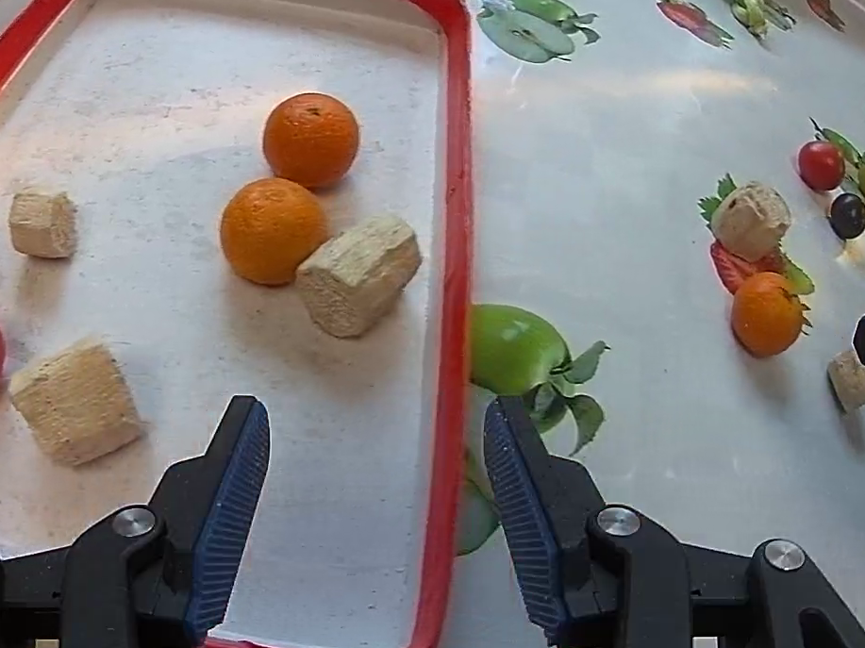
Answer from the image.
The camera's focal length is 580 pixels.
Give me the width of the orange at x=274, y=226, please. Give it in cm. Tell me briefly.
Somewhere near 3.0cm.
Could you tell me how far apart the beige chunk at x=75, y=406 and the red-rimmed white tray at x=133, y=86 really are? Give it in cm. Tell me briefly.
My estimate is 15.9cm.
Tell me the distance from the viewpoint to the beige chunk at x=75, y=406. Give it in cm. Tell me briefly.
About 13.4cm.
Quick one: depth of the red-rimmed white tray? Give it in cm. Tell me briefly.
Roughly 23.8cm.
